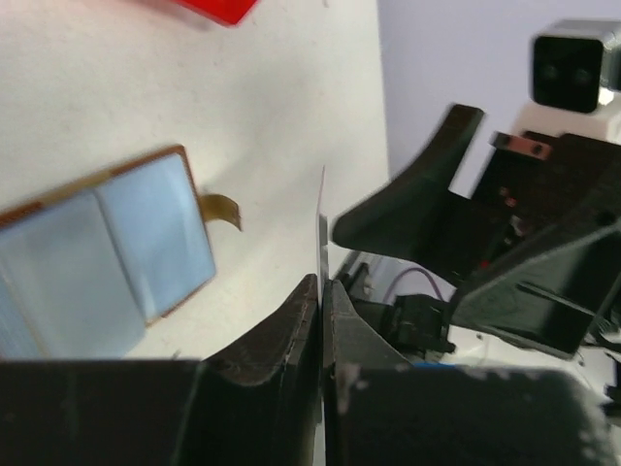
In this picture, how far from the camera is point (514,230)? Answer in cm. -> About 22.2 cm from the camera.
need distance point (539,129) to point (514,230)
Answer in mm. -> It's about 62 mm.
